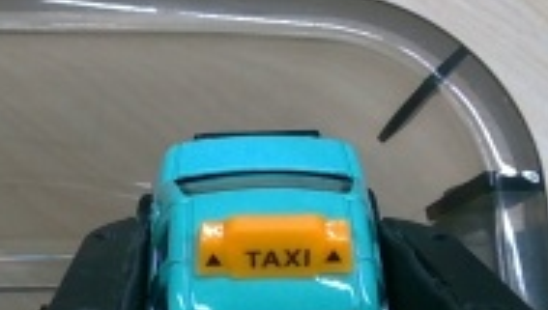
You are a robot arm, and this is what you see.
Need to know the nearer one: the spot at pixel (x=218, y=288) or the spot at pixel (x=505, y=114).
spot at pixel (x=218, y=288)
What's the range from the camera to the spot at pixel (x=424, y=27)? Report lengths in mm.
113
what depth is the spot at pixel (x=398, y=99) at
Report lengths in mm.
118
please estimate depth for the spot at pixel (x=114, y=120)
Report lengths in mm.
237
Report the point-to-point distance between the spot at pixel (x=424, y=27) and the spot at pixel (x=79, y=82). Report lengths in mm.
162
